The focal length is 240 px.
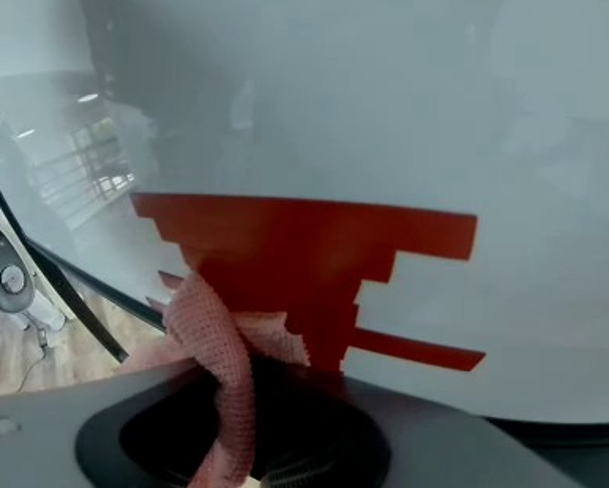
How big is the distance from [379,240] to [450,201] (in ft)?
0.06

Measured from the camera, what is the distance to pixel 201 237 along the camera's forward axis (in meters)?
0.07

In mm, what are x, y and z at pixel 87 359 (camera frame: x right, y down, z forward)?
(-1109, 642, 855)

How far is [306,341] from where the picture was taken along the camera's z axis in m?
0.10

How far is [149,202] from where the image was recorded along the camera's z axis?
83mm

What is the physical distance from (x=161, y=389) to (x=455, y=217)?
9.1cm

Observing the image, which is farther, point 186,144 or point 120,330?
point 120,330

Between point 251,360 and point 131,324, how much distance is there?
1.40 meters

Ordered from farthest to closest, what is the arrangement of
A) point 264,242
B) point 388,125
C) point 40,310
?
1. point 40,310
2. point 264,242
3. point 388,125

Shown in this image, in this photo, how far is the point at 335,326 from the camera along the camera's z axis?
7.6 centimetres

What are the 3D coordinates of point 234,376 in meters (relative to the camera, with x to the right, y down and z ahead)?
(-0.025, 0.052, 0.083)

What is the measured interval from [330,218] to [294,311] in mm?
54

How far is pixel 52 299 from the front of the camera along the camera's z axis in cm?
94.2

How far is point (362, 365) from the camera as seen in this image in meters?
0.08

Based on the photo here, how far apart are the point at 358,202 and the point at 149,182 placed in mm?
84

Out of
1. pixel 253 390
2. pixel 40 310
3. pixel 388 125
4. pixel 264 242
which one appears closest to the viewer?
pixel 388 125

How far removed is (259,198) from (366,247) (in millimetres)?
29

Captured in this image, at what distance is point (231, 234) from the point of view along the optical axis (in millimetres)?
70

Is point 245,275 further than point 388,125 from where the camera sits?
Yes

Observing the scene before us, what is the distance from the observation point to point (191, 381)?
0.07 m

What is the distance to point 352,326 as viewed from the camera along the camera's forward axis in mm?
74

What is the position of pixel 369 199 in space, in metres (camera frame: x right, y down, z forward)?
(0.014, -0.009, 0.051)

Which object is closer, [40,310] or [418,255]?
[418,255]
